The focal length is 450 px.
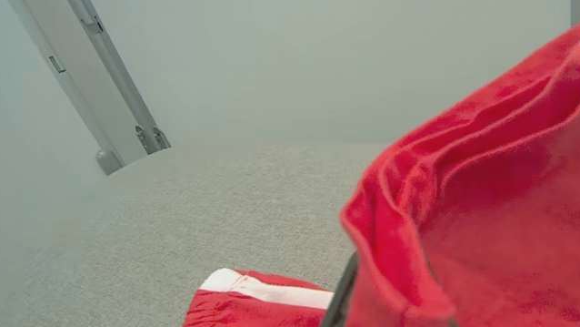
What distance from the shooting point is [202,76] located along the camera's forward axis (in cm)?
100.0

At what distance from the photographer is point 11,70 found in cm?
102.3

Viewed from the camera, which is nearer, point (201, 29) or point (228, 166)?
point (228, 166)

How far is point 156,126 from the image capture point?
1226 mm

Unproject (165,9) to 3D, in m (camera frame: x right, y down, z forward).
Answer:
(-0.226, -0.286, 0.942)

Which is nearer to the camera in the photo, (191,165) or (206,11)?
(191,165)

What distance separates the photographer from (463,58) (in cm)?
63.7

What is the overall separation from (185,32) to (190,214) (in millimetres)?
615

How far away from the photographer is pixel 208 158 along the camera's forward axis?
1.793ft

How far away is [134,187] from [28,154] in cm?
62.4

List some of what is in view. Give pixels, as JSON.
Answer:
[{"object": "garment", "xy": [516, 260]}]

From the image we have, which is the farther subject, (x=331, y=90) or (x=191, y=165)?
(x=331, y=90)

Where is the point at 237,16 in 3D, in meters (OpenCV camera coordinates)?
(-0.084, -0.251, 0.845)

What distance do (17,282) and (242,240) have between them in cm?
22.4

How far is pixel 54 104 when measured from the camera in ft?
3.54

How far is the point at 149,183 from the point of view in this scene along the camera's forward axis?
1.748ft

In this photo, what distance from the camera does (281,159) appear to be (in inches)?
18.74

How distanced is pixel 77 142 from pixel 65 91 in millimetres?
111
